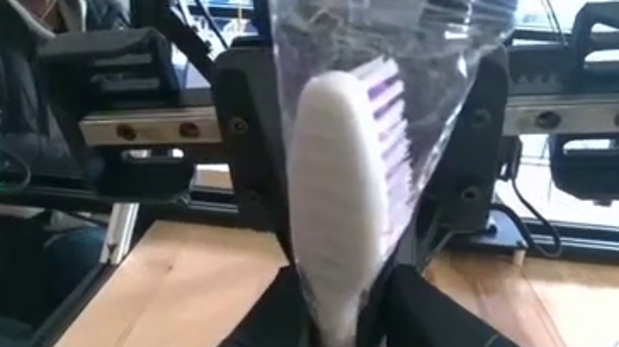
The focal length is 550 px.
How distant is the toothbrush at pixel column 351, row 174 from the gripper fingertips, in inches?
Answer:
1.3 inches.
